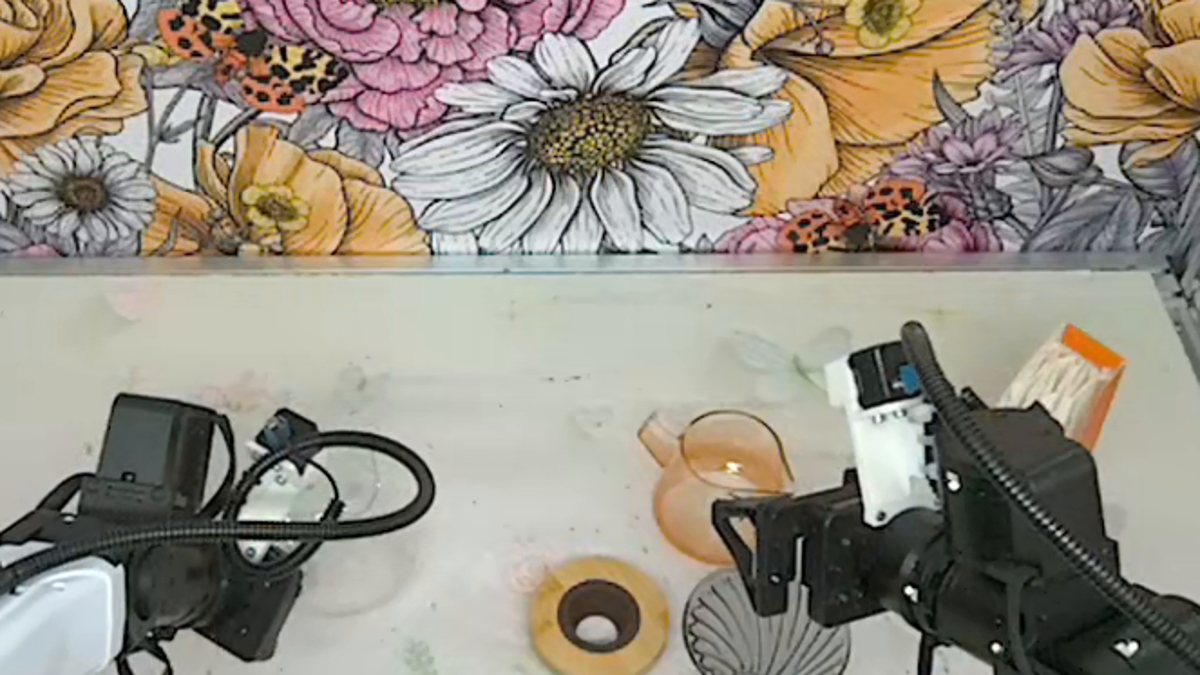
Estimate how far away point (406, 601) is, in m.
1.005
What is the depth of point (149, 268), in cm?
127.8
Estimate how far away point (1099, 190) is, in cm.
123.3
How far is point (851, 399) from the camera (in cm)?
72.4
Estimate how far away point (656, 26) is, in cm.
109.4
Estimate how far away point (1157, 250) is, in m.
1.278
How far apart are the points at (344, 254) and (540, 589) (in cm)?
41.7
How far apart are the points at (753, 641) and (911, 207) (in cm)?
48.7
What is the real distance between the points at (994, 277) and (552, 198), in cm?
40.4
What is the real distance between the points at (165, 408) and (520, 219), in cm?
56.5
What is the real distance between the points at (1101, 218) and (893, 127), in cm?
24.4
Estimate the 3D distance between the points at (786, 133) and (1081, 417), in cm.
34.2
